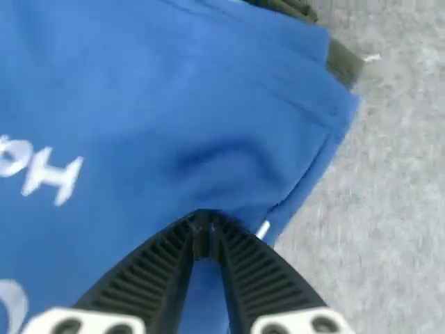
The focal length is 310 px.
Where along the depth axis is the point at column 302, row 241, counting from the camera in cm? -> 23.2 cm
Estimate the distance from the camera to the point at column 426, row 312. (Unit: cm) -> 27.9 cm
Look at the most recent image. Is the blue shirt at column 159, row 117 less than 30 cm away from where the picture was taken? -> yes
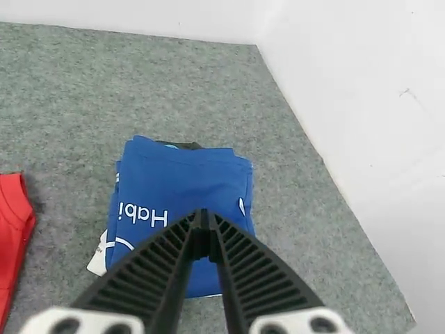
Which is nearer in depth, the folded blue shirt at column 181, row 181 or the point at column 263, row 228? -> the folded blue shirt at column 181, row 181
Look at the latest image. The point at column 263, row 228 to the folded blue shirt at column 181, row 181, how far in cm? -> 15.5 cm
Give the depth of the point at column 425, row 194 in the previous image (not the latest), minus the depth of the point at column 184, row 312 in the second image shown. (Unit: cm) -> -9.3 cm
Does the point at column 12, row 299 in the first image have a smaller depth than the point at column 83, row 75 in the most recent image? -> yes
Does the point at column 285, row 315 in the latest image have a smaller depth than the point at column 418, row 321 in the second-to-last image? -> yes
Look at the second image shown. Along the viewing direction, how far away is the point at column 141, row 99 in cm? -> 48.1 cm
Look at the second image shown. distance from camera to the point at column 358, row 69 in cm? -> 50.4 cm
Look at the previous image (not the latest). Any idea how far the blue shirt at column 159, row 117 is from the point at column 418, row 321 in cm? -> 29.4 cm
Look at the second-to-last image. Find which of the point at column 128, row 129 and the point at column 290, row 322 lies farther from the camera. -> the point at column 128, row 129
